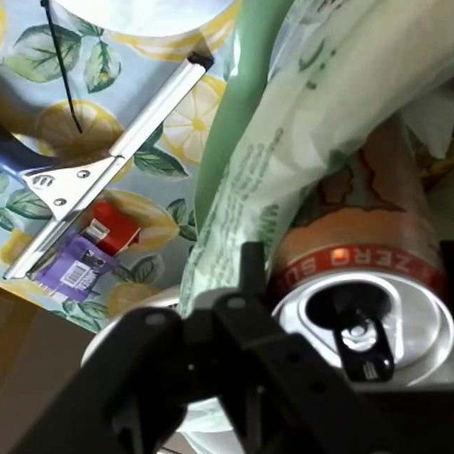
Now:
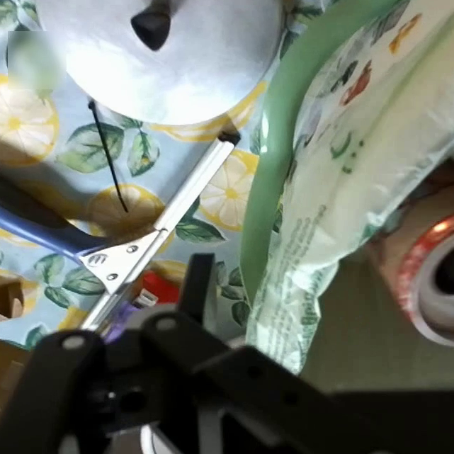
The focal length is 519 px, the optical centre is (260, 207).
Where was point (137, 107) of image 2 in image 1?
[97, 9]
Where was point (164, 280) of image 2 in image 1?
[118, 212]
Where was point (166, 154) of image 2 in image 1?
[128, 71]
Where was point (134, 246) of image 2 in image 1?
[85, 171]
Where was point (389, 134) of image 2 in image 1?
[373, 47]
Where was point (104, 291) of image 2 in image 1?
[51, 217]
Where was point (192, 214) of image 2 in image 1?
[153, 143]
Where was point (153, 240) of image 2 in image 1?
[107, 167]
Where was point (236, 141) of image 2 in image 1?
[208, 65]
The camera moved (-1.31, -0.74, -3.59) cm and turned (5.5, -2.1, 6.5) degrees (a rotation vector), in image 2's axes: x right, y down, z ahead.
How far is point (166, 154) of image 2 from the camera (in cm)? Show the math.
Same point in image 1: (128, 71)
Lens distortion: small
Without the rotation = (128, 71) rotated by (-5.5, 2.1, -6.5) degrees = (139, 138)
Disparity in x = 139 - 166 = -27 px
Pixels from centre = 139 - 260 = -121 px
Depth = (focal length * move right - pixels from centre * move ahead) / disparity = (519 * (-1.31) - (-121) * (-3.59)) / (-27) = (-679.89 - 434.39) / (-27) = -1114.28 / (-27) = 41.3 cm
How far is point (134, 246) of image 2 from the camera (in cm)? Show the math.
Same point in image 1: (85, 171)
Lens distortion: small
Without the rotation = (85, 171) rotated by (-5.5, 2.1, -6.5) degrees = (106, 240)
Disparity in x = 106 - 134 = -28 px
Pixels from centre = 106 - 260 = -154 px
Depth = (focal length * move right - pixels from centre * move ahead) / disparity = (519 * (-1.31) - (-154) * (-3.59)) / (-28) = (-679.89 - 552.86) / (-28) = -1232.75 / (-28) = 44.0 cm
